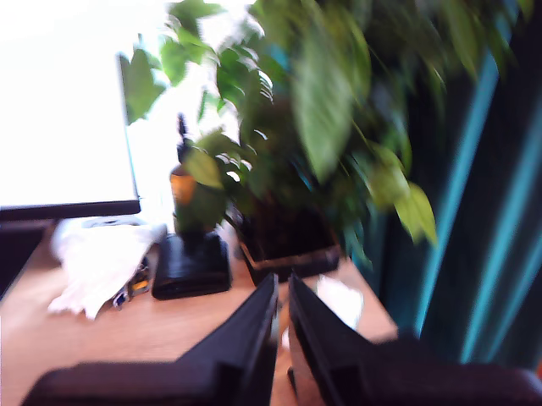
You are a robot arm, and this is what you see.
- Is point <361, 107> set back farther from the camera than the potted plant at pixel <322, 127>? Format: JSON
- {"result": true}
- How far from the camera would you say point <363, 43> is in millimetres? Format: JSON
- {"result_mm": 248}
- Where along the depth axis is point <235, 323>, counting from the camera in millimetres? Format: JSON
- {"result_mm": 94}
